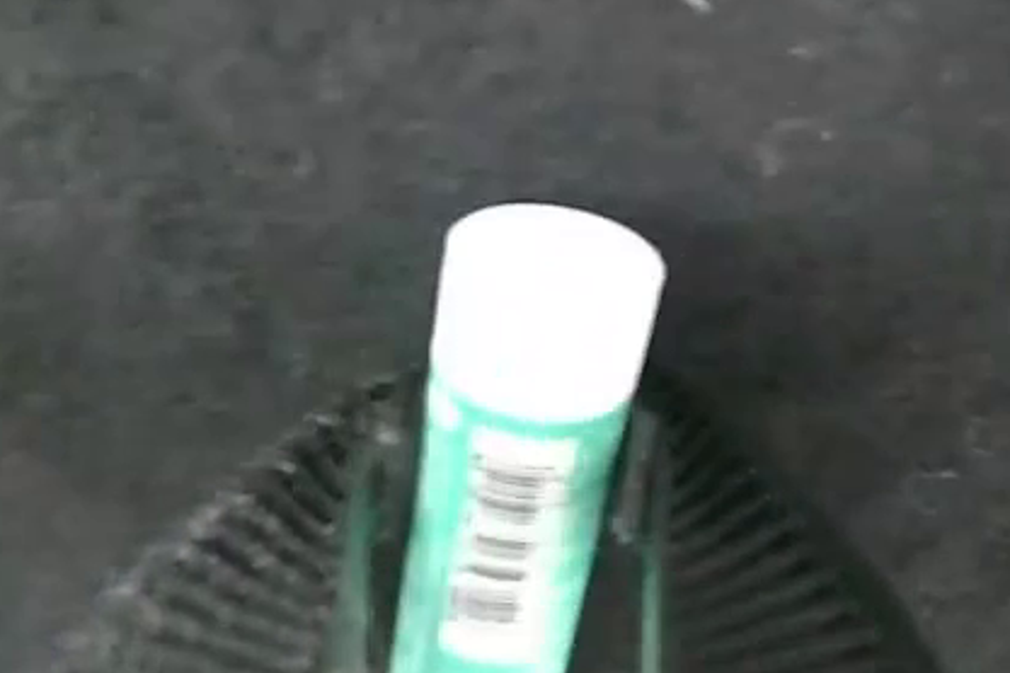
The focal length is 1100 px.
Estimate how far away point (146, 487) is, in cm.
13.2
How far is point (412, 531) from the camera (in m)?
0.120
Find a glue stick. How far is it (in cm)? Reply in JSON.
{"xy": [551, 291], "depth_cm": 10.8}
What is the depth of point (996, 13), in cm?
10.1
